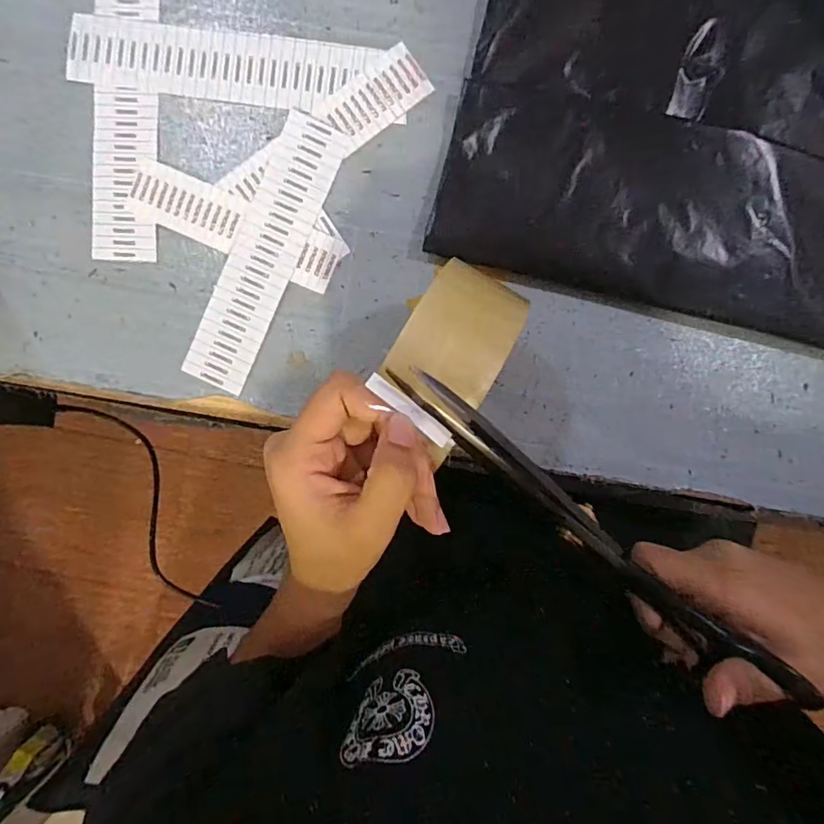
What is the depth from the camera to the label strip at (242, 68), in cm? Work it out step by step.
Edges: (67, 39), (359, 73)
Physical span across the line of sight ≈ 19.4 cm
Span in pixels = √((359 − 67)² + (73 − 39)²) = 294 px
Focal length ≈ 520 px
Distance = focal length × physical span ÷ span in pixels = 520 × 19.4 ÷ 294 = 34.3 cm
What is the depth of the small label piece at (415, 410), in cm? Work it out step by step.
Edges: (369, 377), (452, 446)
Physical span across the line of sight ≈ 4.6 cm
Span in pixels = √((452 − 369)² + (446 − 377)²) = 108 px
Distance = focal length × physical span ÷ span in pixels = 520 × 4.6 ÷ 108 = 22.1 cm
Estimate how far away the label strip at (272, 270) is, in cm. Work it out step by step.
Edges: (323, 121), (209, 382)
Physical span across the line of sight ≈ 19.2 cm
Span in pixels = √((323 − 209)² + (382 − 121)²) = 285 px
Distance = focal length × physical span ÷ span in pixels = 520 × 19.2 ÷ 285 = 35.0 cm
